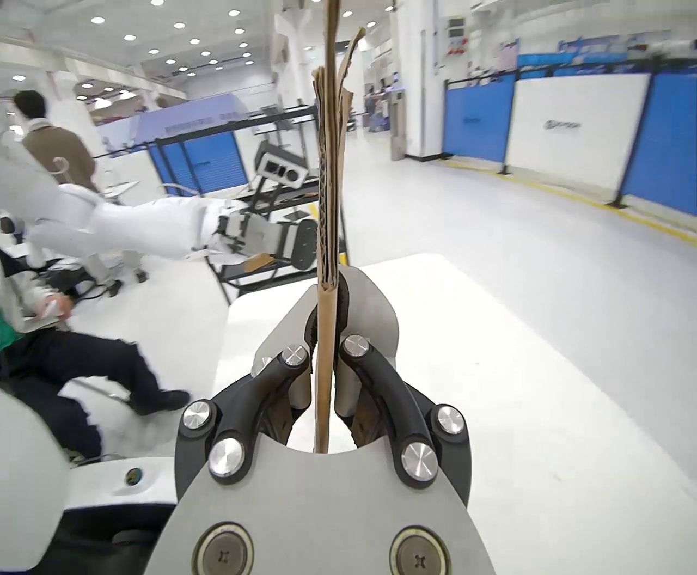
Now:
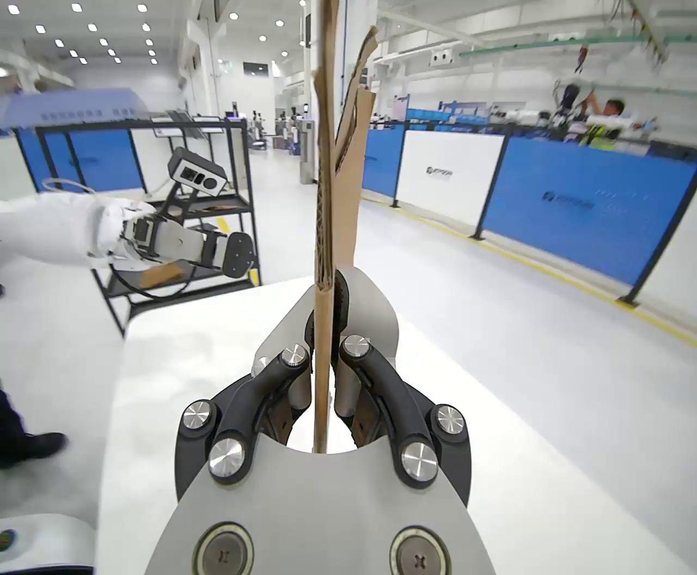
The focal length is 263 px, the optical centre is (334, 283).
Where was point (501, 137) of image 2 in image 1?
[645, 75]
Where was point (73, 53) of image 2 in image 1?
[182, 69]
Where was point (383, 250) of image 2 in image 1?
[485, 227]
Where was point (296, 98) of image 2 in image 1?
[385, 68]
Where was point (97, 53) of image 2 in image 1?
[202, 64]
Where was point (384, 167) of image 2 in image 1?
[490, 128]
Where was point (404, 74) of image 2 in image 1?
[511, 16]
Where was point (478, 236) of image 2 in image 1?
[619, 203]
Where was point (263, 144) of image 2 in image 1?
[353, 124]
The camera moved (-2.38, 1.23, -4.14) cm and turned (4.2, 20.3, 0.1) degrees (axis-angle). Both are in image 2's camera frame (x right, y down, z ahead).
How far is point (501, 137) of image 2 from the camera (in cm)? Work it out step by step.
In image 1: (645, 75)
Lens distortion: too large to triangulate
Depth ~ 245.2 cm
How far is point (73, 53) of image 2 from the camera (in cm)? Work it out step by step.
In image 1: (182, 69)
Lens distortion: too large to triangulate
Depth ~ 379.0 cm
